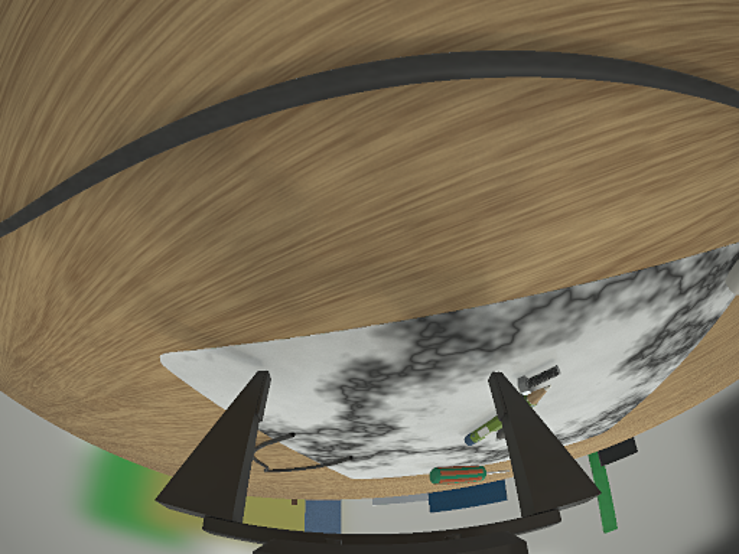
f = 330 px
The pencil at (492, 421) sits 20 centimetres from the camera.
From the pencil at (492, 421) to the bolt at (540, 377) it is 7 centimetres.
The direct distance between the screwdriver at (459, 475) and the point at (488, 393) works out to 24 centimetres.
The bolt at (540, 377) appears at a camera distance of 15 centimetres.
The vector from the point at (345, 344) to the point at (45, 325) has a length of 18 centimetres.
